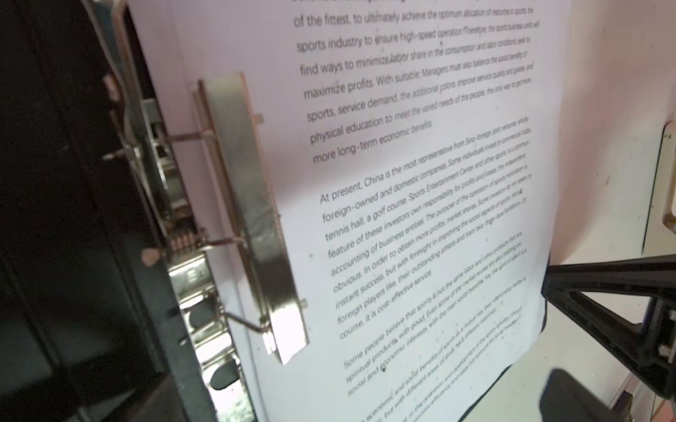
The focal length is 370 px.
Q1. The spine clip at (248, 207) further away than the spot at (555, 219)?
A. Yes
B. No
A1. B.

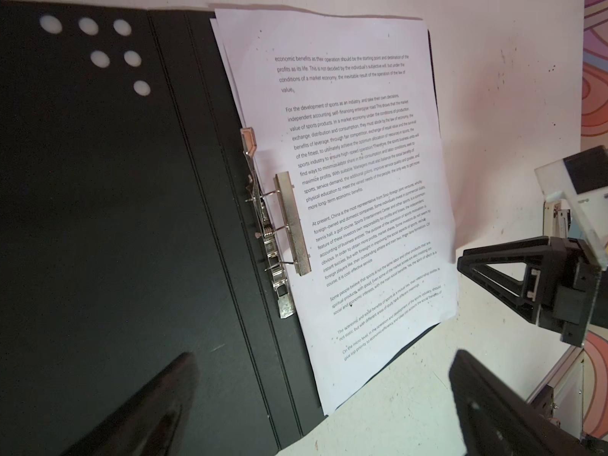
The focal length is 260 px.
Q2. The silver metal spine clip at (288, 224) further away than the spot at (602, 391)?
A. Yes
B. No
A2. B.

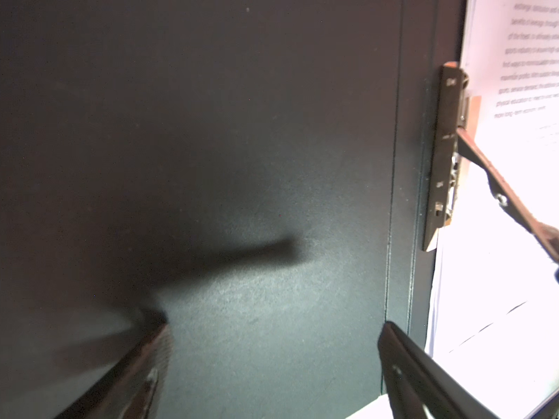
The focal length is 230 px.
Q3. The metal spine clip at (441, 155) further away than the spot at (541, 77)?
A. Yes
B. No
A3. B.

